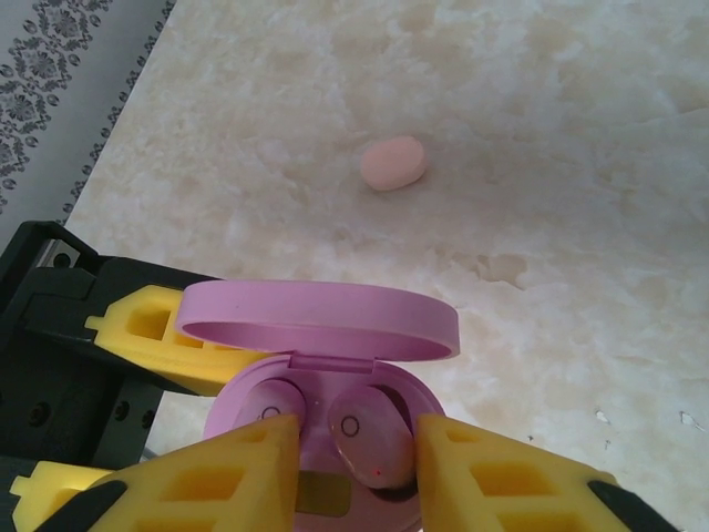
How far should the pink earbud at (374, 435) move left/right, up/down and forward/back, in the camera's frame, to reach where the case at (321, 321) is?

0.011m left, then 0.025m up, then 0.006m back

Is the width of the pink earbud shorter than 0.04m? Yes or no?

yes

